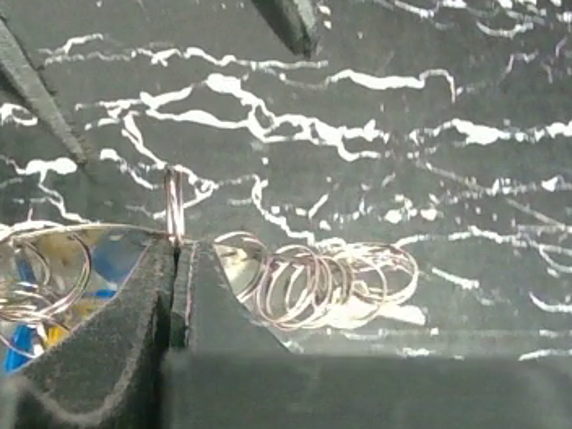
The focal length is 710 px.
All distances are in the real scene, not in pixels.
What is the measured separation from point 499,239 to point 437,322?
0.067 metres

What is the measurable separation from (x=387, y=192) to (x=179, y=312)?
33.6 cm

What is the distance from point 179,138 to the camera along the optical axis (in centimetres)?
41.7

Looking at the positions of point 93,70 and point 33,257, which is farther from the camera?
point 93,70

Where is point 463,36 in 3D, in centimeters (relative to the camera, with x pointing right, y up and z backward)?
(11.8, 12.0, -48.2)

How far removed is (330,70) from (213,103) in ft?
0.265

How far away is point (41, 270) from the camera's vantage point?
14.34 inches

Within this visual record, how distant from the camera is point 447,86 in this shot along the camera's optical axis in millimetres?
465

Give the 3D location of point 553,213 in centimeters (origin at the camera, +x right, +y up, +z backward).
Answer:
(15.9, 0.1, -44.2)

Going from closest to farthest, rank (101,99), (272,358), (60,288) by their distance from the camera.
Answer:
1. (272,358)
2. (60,288)
3. (101,99)

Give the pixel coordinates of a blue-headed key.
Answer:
[13, 345]

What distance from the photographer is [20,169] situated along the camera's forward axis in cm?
39.3

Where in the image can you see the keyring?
(173, 202)

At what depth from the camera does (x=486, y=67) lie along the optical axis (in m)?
0.476

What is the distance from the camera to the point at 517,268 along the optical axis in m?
0.424

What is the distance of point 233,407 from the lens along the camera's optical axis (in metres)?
0.033

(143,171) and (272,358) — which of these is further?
(143,171)

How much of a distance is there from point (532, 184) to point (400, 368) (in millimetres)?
438

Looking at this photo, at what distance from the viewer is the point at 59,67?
42.2 centimetres
